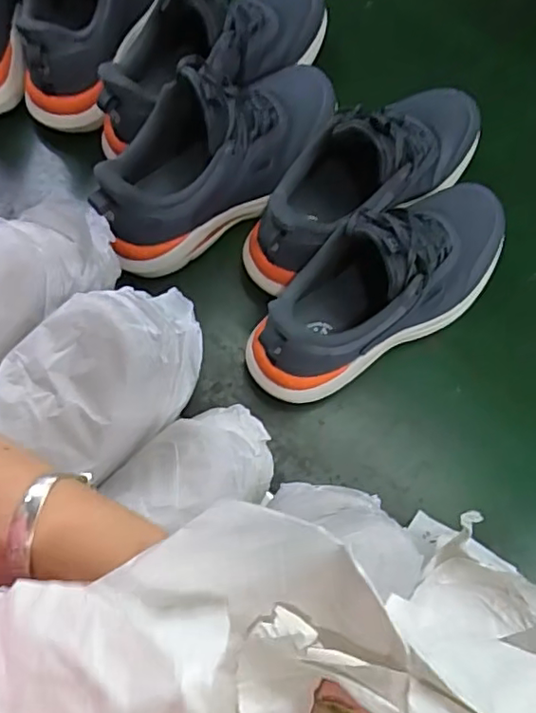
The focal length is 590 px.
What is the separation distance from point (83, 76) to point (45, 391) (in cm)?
37.5

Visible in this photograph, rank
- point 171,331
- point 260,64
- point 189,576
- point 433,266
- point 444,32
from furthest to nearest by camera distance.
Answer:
1. point 444,32
2. point 260,64
3. point 433,266
4. point 171,331
5. point 189,576

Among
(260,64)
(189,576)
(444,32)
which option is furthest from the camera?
(444,32)

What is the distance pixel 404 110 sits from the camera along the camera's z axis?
2.042 ft

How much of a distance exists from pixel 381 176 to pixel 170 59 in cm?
23.8

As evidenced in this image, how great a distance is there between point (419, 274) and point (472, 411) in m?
0.167

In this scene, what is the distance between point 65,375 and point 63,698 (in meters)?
0.294

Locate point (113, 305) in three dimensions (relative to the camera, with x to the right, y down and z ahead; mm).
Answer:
(-112, -35, 425)

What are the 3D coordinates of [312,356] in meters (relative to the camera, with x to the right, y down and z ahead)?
(0.037, 0.003, 0.511)

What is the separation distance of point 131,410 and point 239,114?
29.3 centimetres

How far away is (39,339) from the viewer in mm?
422

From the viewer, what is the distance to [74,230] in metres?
0.473

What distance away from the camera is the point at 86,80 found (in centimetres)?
62.7

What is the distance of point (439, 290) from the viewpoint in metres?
0.564

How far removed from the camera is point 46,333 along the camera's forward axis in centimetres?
42.3

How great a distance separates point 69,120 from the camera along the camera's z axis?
0.655 meters

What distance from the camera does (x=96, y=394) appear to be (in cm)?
41.7

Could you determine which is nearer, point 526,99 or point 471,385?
point 471,385

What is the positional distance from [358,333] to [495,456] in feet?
0.655

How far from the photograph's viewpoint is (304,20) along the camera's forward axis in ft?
2.217

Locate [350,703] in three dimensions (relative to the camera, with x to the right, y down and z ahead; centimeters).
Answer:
(2.4, 10.3, 16.6)

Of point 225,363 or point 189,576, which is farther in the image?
point 225,363

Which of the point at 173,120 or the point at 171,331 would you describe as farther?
the point at 173,120
